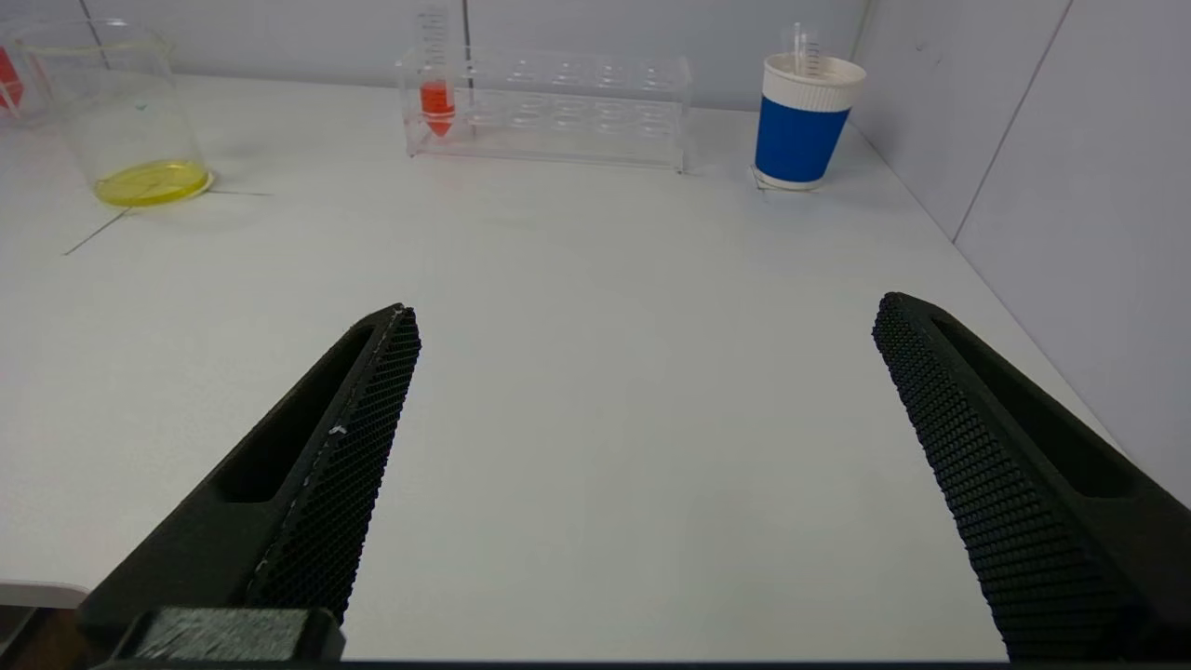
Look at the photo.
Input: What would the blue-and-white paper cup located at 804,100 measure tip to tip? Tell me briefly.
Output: Roughly 8.8 centimetres.
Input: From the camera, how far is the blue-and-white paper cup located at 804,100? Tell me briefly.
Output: About 44.9 centimetres.
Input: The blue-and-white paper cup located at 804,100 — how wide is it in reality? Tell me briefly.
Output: Looks like 6.2 centimetres.
